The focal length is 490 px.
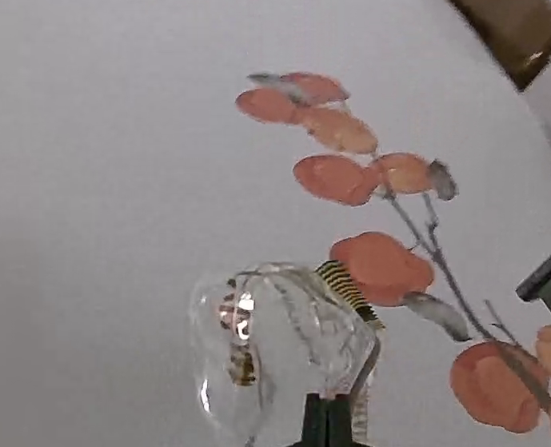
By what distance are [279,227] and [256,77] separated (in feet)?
0.554

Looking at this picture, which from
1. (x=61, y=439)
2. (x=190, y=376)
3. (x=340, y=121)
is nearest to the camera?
(x=61, y=439)

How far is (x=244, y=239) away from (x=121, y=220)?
73 mm

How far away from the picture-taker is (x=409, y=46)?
1.676ft

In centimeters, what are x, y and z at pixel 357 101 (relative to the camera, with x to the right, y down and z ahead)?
(6.7, -10.4, 40.6)

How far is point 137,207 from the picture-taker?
0.287 meters

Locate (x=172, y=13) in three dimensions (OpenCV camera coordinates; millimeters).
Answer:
(-109, -218, 472)

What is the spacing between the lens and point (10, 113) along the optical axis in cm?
33.4

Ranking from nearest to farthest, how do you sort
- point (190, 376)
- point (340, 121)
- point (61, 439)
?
1. point (61, 439)
2. point (190, 376)
3. point (340, 121)

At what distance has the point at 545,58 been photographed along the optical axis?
1.646 feet

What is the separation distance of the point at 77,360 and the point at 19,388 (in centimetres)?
3.3

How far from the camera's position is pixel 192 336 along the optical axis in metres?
0.236

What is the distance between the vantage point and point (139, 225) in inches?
10.97

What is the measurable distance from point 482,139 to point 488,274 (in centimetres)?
16.1

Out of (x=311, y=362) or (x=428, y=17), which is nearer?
(x=311, y=362)

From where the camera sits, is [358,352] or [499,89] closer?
[358,352]

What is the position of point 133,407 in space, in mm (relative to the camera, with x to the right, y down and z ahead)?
(-66, 81, 207)

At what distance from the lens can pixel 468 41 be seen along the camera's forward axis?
1.870ft

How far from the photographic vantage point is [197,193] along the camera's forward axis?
0.303 m

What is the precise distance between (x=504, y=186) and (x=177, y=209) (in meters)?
0.253

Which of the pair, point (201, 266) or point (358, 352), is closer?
point (358, 352)

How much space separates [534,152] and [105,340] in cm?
39.7

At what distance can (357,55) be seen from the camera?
0.469 metres
